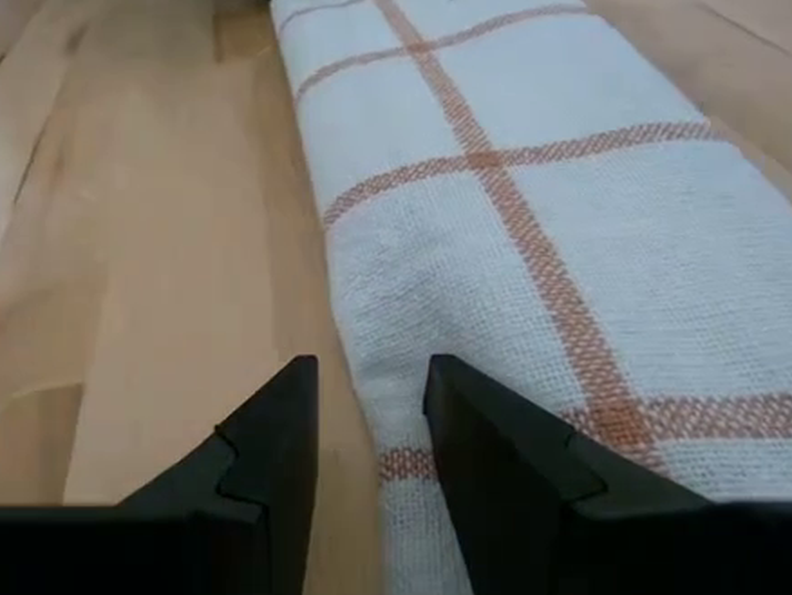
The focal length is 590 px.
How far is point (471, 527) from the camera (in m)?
0.08
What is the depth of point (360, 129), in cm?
17.3
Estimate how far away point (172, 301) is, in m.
0.15
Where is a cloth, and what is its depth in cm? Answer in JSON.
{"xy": [570, 246], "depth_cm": 12.3}
